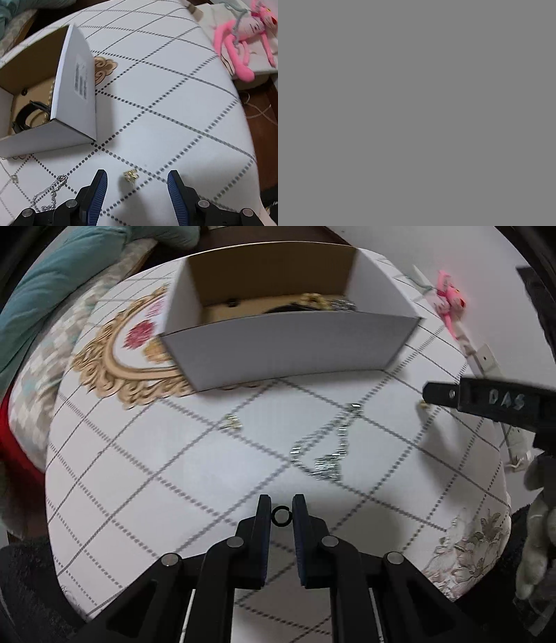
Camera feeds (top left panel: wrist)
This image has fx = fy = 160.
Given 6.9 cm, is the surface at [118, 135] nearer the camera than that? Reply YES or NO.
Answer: NO.
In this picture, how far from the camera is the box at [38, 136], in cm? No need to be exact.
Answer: 12 cm.
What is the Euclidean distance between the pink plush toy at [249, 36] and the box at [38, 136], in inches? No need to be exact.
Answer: 28 in.
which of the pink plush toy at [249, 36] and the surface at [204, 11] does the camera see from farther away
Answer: The surface at [204, 11].
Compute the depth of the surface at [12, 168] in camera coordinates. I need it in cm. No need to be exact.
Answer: 17 cm.
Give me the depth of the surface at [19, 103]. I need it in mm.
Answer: 206 mm.
